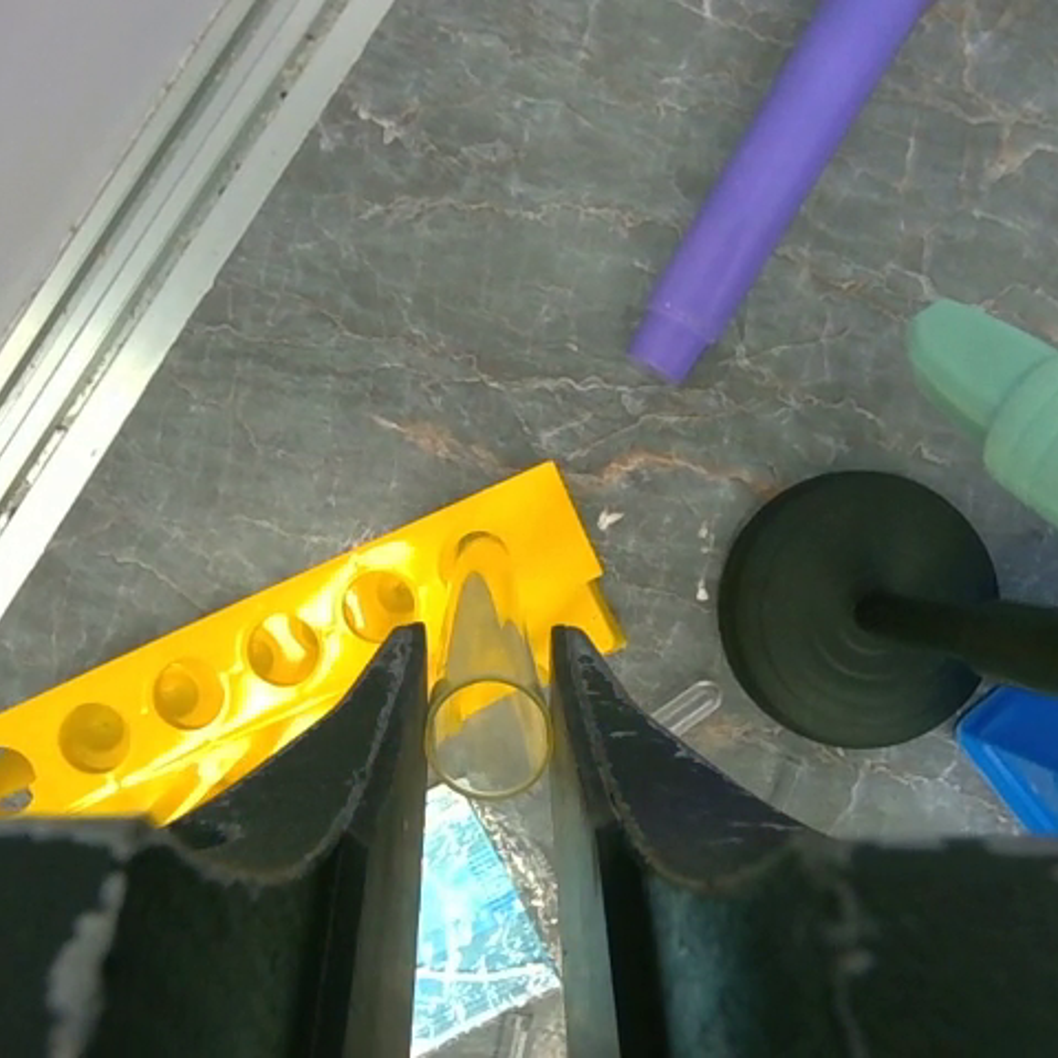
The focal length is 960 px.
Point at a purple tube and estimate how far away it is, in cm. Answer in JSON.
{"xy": [768, 177], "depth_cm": 35.5}
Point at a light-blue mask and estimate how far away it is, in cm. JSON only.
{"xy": [483, 880], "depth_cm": 37.9}
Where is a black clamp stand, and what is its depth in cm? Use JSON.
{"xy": [856, 607], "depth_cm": 36.3}
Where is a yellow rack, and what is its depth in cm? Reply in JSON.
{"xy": [217, 695], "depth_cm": 29.1}
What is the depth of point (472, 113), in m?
0.382
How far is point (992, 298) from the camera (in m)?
0.385
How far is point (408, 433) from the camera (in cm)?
38.1
